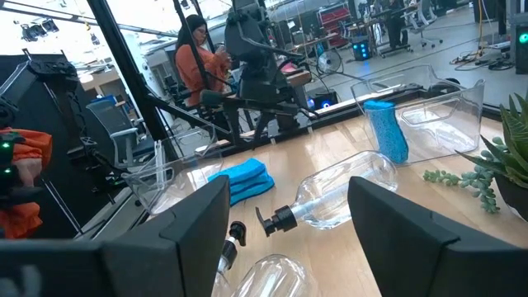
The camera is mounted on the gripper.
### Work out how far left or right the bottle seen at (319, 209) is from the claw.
right: 64 millimetres

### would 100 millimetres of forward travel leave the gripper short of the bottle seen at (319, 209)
yes

